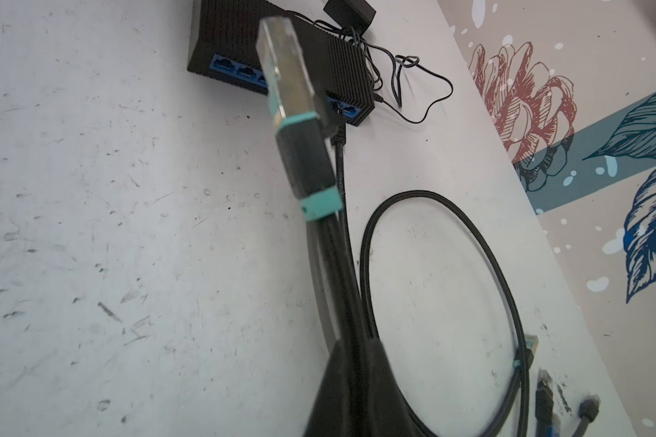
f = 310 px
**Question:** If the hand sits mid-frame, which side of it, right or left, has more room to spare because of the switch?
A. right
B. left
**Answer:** A

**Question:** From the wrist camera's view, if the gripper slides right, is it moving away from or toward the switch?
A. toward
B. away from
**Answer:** B

